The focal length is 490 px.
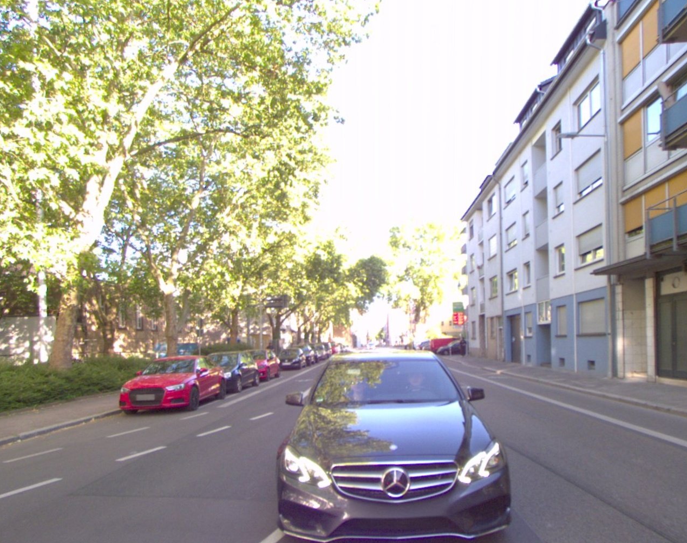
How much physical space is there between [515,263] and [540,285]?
15.4 feet

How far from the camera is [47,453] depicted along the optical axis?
8450mm

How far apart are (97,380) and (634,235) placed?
18.3 metres

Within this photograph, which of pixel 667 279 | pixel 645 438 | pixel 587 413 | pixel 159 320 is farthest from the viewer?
pixel 159 320

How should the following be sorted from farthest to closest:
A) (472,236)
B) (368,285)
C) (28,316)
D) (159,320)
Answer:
(159,320)
(368,285)
(472,236)
(28,316)

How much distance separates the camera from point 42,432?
10205 millimetres

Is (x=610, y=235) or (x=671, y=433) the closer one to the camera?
(x=671, y=433)

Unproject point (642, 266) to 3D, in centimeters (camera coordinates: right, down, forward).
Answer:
(863, -11, 1393)

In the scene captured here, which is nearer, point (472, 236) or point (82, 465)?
point (82, 465)

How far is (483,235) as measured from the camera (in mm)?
39008

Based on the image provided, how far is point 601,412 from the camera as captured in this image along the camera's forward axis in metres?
10.8

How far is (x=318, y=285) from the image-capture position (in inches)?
1817

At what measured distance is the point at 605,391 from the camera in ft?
45.9

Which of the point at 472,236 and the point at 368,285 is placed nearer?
the point at 472,236

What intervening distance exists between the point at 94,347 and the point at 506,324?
113ft

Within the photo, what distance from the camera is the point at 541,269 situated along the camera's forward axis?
2586cm

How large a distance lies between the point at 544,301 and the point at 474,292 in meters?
18.3

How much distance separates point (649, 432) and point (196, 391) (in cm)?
1039

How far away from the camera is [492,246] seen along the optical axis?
35.7 meters

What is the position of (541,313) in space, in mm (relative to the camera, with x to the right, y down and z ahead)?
(10414, 2243, 25215)

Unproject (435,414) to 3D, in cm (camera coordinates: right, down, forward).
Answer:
(107, 164, 539)

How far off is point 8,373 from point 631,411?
651 inches

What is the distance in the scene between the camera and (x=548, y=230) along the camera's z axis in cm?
2433
